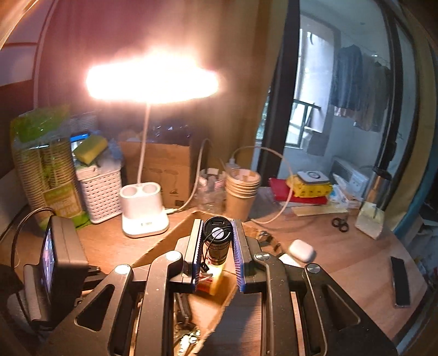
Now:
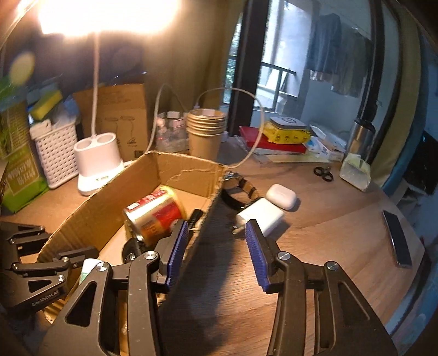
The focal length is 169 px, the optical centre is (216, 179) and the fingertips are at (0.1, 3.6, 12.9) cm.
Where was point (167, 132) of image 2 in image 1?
[208, 190]
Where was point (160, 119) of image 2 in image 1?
[202, 178]
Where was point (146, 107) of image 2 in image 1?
[189, 164]
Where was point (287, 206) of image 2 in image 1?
[305, 259]
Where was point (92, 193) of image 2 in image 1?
[136, 237]
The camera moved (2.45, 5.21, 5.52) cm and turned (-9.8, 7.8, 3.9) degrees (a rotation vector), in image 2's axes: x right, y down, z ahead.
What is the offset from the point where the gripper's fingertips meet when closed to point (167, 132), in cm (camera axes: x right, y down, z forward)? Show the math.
Match in image 1: (208, 190)
Lens distortion: too large to triangulate
Depth by eye ≈ 28.7 cm
Right of the camera ≈ -8.8 cm
Down from the camera ≈ -8.4 cm
Offset = (right, down, depth) − fingertips = (-8.8, -8.4, 28.7) − (0.1, 3.6, 12.9) = (-8.9, -12.0, 15.8) cm
Is that point where the fingertips would close? no
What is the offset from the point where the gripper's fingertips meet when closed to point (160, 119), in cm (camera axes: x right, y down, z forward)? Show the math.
Match in image 1: (202, 178)
Lens distortion: too large to triangulate
Depth by eye ≈ 27.6 cm
Right of the camera ≈ -10.0 cm
Down from the camera ≈ -10.7 cm
Offset = (right, down, depth) − fingertips = (-10.0, -10.7, 27.6) − (0.1, 3.6, 12.9) = (-10.1, -14.3, 14.7) cm
Is that point where the fingertips would close? no
